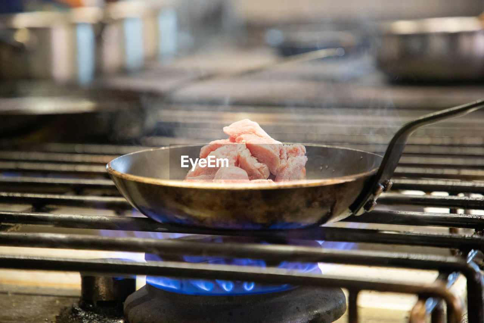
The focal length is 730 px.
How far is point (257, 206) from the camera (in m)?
0.61
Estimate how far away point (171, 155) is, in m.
0.77
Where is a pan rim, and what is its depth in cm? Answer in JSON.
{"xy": [238, 185], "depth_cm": 61.3}
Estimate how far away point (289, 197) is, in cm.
61.1
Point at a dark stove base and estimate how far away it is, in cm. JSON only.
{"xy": [236, 306], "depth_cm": 68.0}
